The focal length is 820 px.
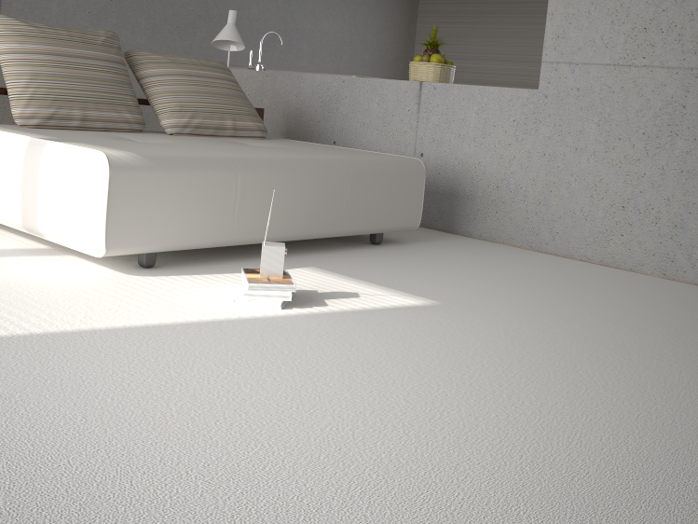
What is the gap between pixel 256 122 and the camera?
542cm

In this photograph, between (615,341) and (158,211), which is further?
(158,211)

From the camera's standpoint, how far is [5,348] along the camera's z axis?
2527 millimetres

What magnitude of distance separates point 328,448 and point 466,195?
370 cm

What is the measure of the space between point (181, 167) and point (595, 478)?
7.67ft

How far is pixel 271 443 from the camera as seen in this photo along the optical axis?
6.59ft

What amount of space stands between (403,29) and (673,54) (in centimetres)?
646

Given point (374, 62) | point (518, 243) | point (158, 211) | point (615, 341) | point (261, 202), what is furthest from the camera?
point (374, 62)

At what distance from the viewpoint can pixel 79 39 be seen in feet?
15.6

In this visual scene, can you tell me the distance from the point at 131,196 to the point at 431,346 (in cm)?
145

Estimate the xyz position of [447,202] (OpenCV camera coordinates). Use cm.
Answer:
(68, -40, 560)

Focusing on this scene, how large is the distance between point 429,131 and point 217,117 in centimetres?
147

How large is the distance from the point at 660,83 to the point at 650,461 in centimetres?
305

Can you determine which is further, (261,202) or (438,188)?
(438,188)

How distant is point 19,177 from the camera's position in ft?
12.7

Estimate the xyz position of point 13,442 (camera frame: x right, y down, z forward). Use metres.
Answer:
(-0.74, 0.39, 1.91)

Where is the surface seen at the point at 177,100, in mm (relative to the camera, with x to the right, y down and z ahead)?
(-1052, -994, 5051)

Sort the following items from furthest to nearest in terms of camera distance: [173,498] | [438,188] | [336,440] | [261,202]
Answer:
[438,188] → [261,202] → [336,440] → [173,498]

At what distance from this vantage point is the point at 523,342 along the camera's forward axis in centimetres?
305

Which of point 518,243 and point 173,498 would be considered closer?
point 173,498

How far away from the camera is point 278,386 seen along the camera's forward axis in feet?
7.85

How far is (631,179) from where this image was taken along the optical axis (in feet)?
15.4

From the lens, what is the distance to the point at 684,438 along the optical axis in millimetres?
2243
